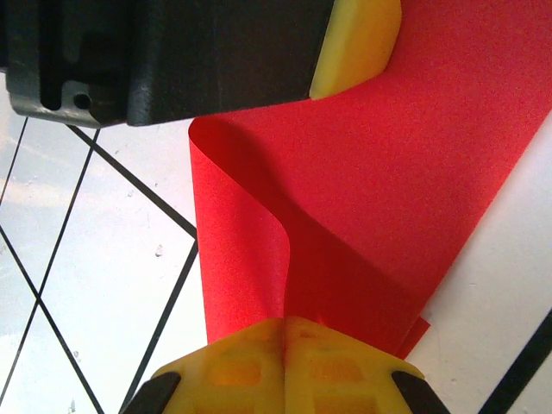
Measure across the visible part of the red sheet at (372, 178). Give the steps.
Real size ≈ 9.8 cm
Edge pixels: (193, 178), (504, 178)
Size in the image = 504 − 193 = 311 px
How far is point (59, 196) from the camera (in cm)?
20.1
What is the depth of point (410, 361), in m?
0.084
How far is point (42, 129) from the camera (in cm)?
22.5
